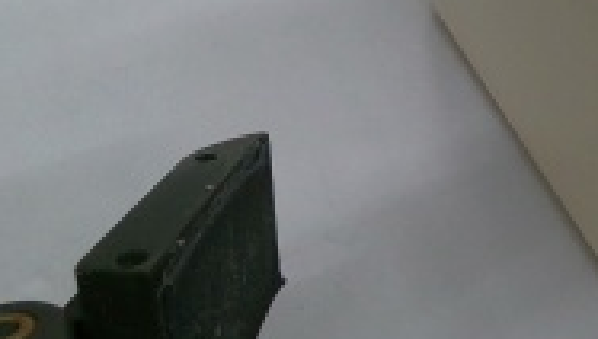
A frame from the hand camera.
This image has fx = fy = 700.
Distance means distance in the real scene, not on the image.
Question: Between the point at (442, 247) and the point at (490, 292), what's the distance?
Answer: In the real scene, the point at (442, 247) and the point at (490, 292) are separated by 0.6 inches, point to point.

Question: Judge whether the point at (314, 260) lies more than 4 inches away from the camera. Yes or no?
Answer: yes

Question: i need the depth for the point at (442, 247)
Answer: The point at (442, 247) has a depth from the camera of 6.1 inches.

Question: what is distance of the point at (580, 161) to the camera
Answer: The depth of the point at (580, 161) is 5.8 inches.

